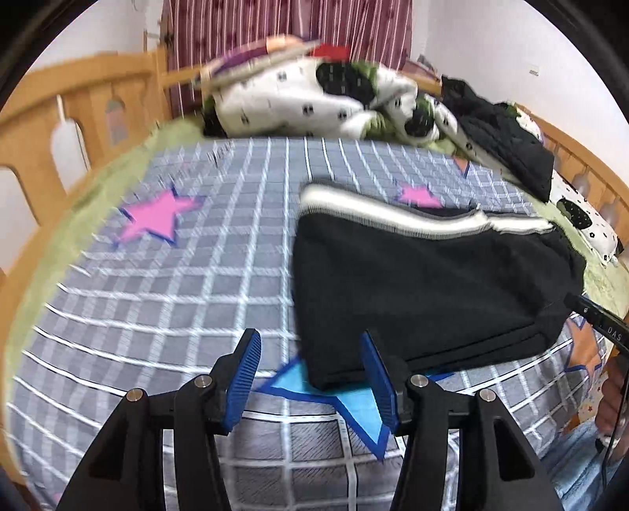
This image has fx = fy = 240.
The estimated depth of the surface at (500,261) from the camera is 26.2 centimeters.
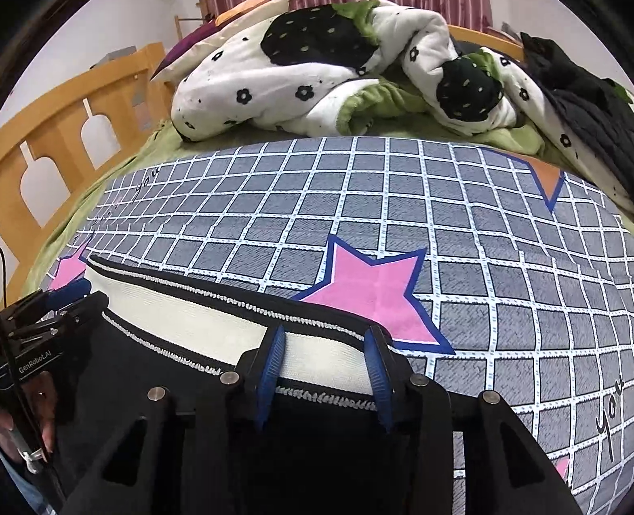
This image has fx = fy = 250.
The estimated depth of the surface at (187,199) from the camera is 29.7 centimeters.
